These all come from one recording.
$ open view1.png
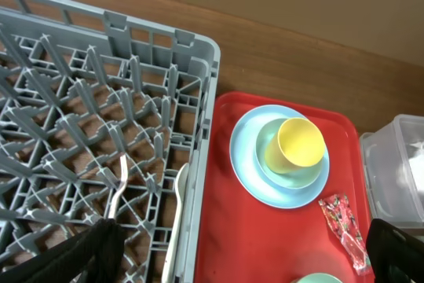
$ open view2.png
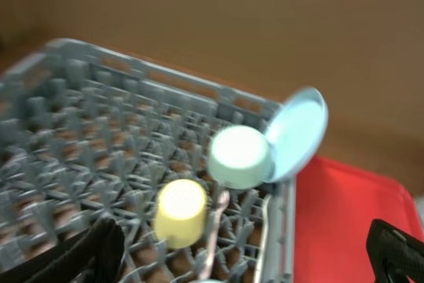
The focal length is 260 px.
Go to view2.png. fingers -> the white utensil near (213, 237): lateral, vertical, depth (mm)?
Along the gripper's own axes, the white utensil near (213, 237) is offset from the fingertips by 47 millimetres left, 224 millimetres down and 209 millimetres forward.

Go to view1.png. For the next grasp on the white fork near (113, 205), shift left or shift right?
Aligning the TCP with the white fork near (113, 205) requires a shift to the left.

